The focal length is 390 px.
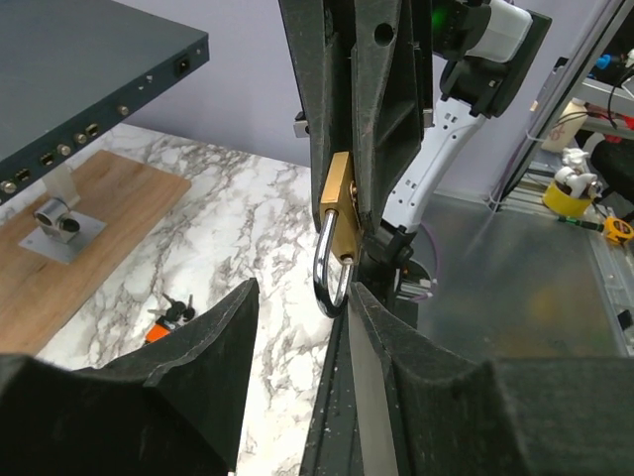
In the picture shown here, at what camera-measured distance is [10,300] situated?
586 mm

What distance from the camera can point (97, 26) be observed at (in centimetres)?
54.7

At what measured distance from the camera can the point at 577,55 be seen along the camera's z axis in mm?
633

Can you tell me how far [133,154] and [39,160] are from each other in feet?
1.592

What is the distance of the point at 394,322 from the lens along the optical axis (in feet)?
0.335

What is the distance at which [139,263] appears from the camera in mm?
671

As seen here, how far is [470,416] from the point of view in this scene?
3.7cm

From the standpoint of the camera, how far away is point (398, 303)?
26.79 inches

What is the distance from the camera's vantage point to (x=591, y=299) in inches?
29.02

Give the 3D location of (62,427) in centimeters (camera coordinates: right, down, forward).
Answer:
(-2.7, 1.9, 4.0)

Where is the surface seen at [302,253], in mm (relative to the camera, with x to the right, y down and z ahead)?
(-32, 20, 729)

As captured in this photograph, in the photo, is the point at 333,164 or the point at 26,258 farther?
the point at 26,258

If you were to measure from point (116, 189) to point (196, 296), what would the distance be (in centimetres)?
29.8

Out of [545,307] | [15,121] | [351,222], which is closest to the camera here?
[351,222]

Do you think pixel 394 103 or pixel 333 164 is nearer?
pixel 333 164

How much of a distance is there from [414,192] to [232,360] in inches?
19.82

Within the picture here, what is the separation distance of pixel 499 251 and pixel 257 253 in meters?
0.490

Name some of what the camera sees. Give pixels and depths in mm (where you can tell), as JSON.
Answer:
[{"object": "orange tag", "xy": [158, 333]}, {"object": "small metal fitting", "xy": [54, 213], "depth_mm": 621}]
